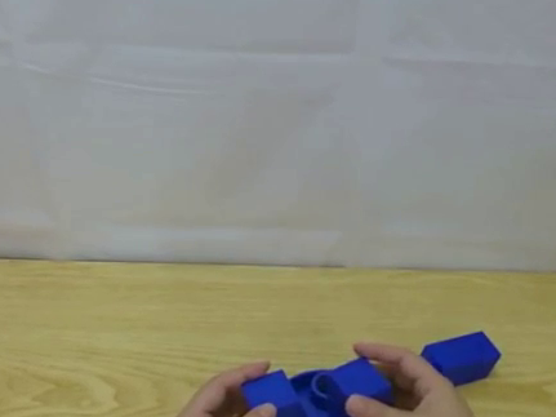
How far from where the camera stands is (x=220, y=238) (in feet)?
2.29

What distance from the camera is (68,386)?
580mm

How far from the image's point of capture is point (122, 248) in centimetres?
70.8

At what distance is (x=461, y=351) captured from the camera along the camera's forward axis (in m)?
0.57

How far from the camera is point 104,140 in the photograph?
2.074 ft

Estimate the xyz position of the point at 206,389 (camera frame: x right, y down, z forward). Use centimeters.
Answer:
(-5.0, 14.4, 46.5)

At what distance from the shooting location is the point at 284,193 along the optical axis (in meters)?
0.66

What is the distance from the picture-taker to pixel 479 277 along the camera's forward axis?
70.9 cm

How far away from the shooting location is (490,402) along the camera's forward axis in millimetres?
563

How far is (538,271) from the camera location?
0.71m
